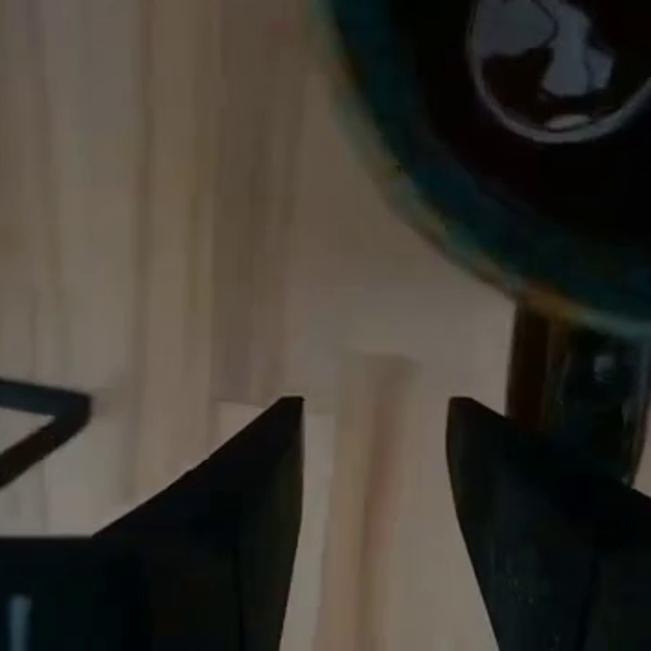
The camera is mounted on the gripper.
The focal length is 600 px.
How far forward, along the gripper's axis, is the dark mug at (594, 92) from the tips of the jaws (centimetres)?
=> Moving straight along its axis, the tool tip reaches the level of the dark mug at (594, 92) after 7.0 centimetres.
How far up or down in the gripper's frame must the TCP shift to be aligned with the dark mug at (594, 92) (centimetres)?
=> In the gripper's own frame, the vertical correction needed to align with the dark mug at (594, 92) is 6.0 centimetres up.
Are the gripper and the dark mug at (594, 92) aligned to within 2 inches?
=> No
